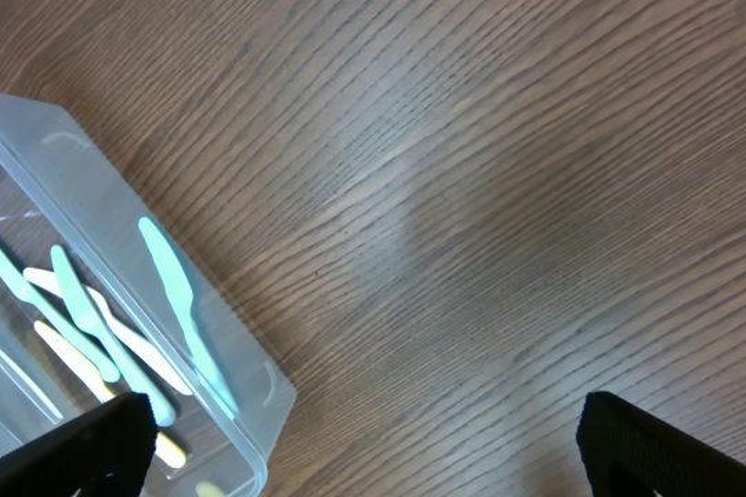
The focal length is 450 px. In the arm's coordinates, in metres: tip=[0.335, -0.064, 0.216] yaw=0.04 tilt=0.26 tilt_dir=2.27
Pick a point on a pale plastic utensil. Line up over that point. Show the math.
Pale plastic utensil: pixel (40, 276)
Spot straight below the gripper: (415, 227)
Gap right in the picture: about -0.309 m
Gap up in the picture: about -0.051 m
Picture right, in the arm's axes = (cos(yaw), sin(yaw)) = (cos(0.04), sin(0.04)) = (0.999, 0.040)
Picture up, in the arm's axes = (-sin(yaw), cos(yaw)) = (-0.040, 0.999)
Move = gap right * picture right + gap up * picture up = -0.309 * (0.999, 0.040) + (-0.051) * (-0.040, 0.999) = (-0.307, -0.063) m
New position = tip + move = (0.335, -0.064) + (-0.307, -0.063) = (0.028, -0.127) m
Distance to move = sqrt((-0.307)^2 + (-0.063)^2) = 0.313 m
Already lined up (within 0.02 m)? 0.313 >= 0.02, so no
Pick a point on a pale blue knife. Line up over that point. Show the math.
Pale blue knife: pixel (178, 290)
Spot straight below the gripper: (415, 227)
Gap right in the picture: about -0.178 m
Gap up in the picture: about -0.053 m
Picture right, in the arm's axes = (cos(yaw), sin(yaw)) = (cos(0.04), sin(0.04)) = (0.999, 0.040)
Picture up, in the arm's axes = (-sin(yaw), cos(yaw)) = (-0.040, 0.999)
Move = gap right * picture right + gap up * picture up = -0.178 * (0.999, 0.040) + (-0.053) * (-0.040, 0.999) = (-0.176, -0.060) m
New position = tip + move = (0.335, -0.064) + (-0.176, -0.060) = (0.159, -0.124) m
Distance to move = sqrt((-0.176)^2 + (-0.060)^2) = 0.186 m
Already lined up (within 0.02 m)? 0.186 >= 0.02, so no
